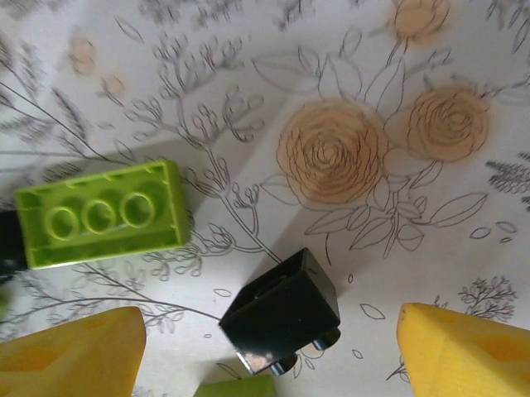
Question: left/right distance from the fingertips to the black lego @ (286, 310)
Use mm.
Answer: right by 4 mm

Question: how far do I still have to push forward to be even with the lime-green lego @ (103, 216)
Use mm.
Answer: 40 mm

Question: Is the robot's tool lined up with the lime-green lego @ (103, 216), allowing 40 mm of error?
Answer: no

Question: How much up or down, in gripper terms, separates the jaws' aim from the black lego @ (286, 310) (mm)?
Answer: up by 3 mm

